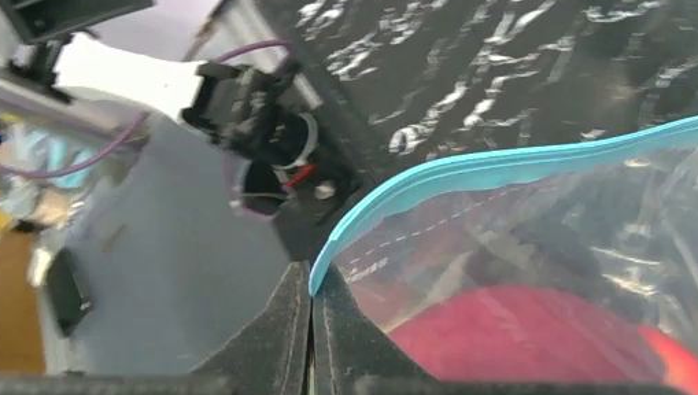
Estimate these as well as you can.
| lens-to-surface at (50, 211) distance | 922mm |
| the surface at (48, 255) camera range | 953mm |
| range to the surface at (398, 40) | 619mm |
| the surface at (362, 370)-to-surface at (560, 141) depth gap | 398mm |
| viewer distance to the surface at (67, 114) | 788mm |
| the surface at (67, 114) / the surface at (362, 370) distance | 818mm |
